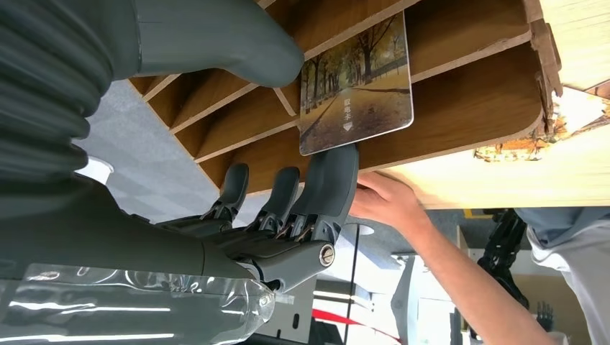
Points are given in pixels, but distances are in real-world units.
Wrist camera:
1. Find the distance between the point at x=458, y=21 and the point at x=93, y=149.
About 2059 millimetres.
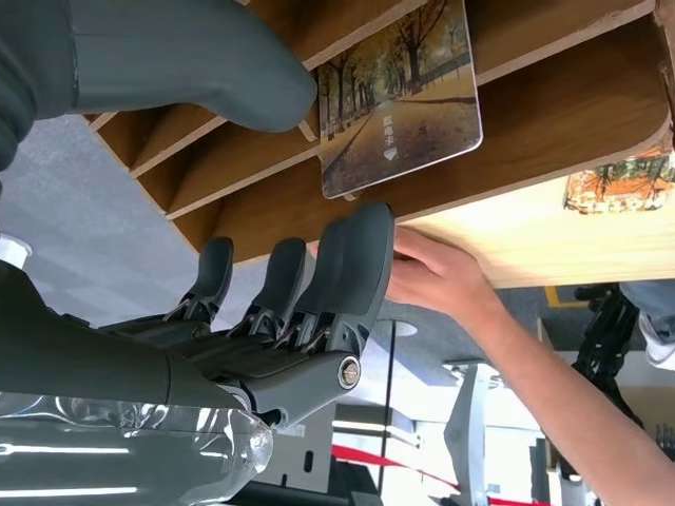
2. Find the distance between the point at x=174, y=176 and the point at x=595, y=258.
About 361 millimetres.
